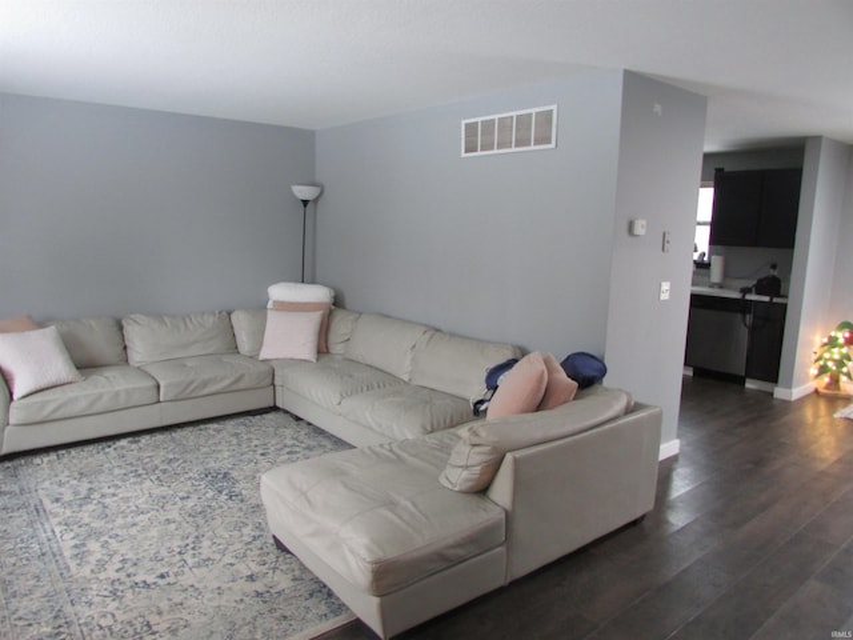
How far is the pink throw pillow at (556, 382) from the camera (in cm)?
285.5
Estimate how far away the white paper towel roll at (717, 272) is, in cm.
648.0
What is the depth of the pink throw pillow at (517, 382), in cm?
282.8
